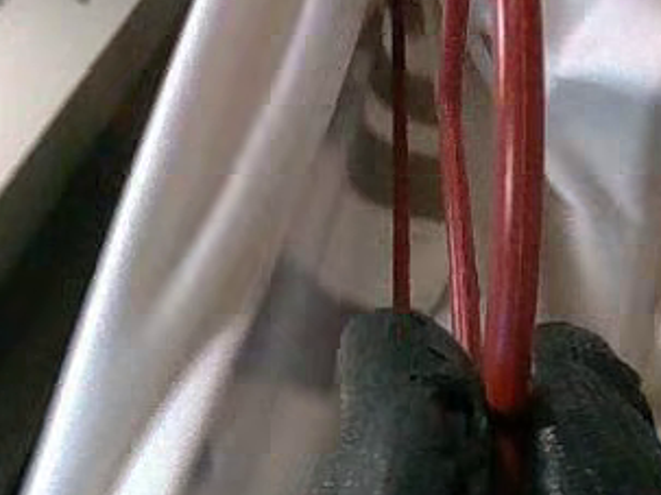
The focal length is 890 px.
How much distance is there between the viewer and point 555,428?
0.070 m

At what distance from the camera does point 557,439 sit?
6.8 centimetres

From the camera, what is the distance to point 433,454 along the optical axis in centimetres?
6.6

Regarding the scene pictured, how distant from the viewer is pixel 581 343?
83mm

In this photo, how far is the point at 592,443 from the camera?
0.067 metres

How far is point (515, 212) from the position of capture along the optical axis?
0.239 feet

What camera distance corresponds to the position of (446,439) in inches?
2.66

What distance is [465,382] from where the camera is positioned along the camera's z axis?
0.250 feet
